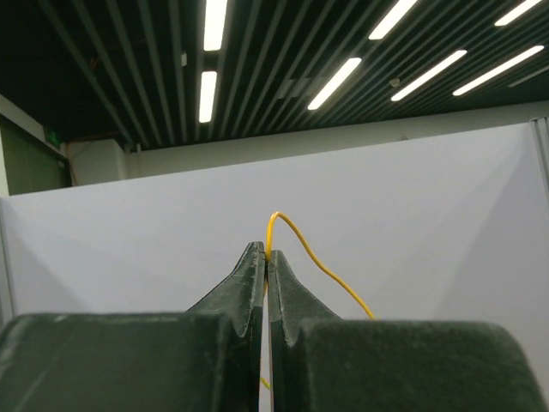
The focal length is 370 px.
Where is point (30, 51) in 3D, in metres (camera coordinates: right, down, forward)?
(-1.883, -1.194, 2.808)

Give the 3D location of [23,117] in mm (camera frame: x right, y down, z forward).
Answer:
(-2301, -814, 3334)

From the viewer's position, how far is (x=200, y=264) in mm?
765

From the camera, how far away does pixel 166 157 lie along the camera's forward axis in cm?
465.6

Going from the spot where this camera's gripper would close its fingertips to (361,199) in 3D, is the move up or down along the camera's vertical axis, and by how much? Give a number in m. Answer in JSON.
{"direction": "up", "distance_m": 0.034}

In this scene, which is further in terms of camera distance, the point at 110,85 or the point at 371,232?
the point at 110,85

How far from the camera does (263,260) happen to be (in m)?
0.129

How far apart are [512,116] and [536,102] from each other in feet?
1.250

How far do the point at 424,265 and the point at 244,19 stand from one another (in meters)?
2.698

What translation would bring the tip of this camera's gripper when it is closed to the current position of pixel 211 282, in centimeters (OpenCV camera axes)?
(-12.8, 13.9, 61.7)

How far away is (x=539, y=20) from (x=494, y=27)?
13.65 inches

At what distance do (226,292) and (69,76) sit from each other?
3822mm

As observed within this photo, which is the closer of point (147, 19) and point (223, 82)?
point (147, 19)

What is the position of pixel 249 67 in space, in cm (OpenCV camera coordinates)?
(-24.1, -130.8, 350.4)

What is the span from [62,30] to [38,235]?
2.594 meters

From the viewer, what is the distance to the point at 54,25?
2.601 m

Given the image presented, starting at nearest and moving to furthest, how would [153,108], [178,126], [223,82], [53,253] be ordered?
[53,253]
[223,82]
[153,108]
[178,126]

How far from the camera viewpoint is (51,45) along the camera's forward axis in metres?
2.853

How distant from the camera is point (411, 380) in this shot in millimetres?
31

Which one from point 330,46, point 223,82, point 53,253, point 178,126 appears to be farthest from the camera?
point 178,126

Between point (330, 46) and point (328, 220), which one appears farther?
point (330, 46)

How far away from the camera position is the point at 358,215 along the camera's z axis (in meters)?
0.809

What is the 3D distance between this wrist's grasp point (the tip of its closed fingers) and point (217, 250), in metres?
0.637

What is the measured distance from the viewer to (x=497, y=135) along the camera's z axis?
2.834 feet

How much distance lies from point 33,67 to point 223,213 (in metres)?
3.117

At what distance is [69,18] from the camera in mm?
2651

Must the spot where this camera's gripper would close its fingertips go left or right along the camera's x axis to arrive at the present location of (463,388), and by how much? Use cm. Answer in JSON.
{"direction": "right", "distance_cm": 1.9}
